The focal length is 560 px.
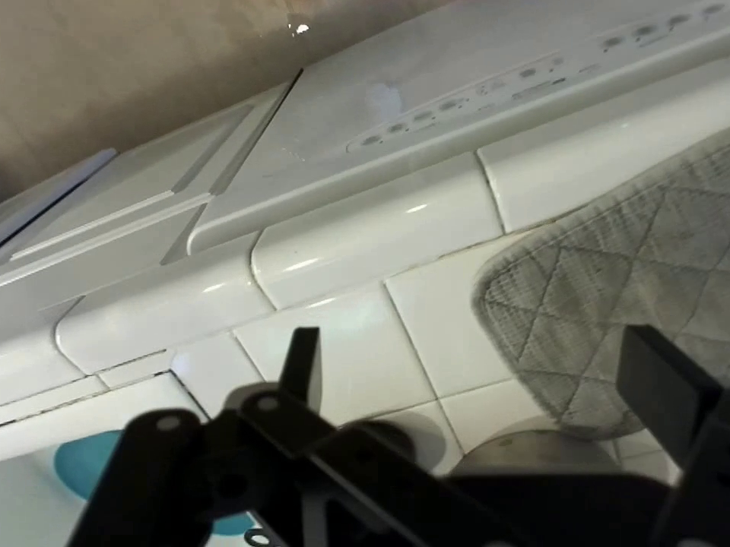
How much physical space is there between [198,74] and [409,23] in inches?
18.02

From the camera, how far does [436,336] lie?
1.232 feet

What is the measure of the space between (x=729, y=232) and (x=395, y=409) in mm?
244

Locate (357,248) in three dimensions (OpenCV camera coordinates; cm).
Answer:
(-0.4, -1.6, 34.5)

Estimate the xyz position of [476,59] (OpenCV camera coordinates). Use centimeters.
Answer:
(11.5, -22.1, 57.6)

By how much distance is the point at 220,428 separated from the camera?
115 millimetres

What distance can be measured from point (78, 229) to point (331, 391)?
1.422 feet

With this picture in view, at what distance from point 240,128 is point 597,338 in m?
0.644

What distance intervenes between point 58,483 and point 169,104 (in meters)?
0.818

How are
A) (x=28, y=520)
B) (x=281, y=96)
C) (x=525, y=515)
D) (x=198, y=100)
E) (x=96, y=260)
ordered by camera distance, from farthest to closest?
(x=198, y=100) → (x=281, y=96) → (x=28, y=520) → (x=96, y=260) → (x=525, y=515)

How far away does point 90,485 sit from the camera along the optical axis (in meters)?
0.707

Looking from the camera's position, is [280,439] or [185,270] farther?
[185,270]

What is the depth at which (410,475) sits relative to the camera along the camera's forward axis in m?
0.086

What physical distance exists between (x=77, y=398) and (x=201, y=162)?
1.264 ft

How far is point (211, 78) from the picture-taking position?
1.193 m

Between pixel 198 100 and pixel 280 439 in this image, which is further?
pixel 198 100

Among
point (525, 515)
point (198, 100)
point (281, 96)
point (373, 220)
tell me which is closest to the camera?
point (525, 515)

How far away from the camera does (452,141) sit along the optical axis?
37.8 cm

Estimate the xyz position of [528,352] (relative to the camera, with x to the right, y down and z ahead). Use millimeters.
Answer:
(109, 52, 369)

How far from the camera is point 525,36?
1.903 ft

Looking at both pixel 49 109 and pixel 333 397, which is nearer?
pixel 333 397

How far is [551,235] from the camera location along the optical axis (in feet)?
1.087

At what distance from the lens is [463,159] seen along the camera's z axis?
34.5 cm
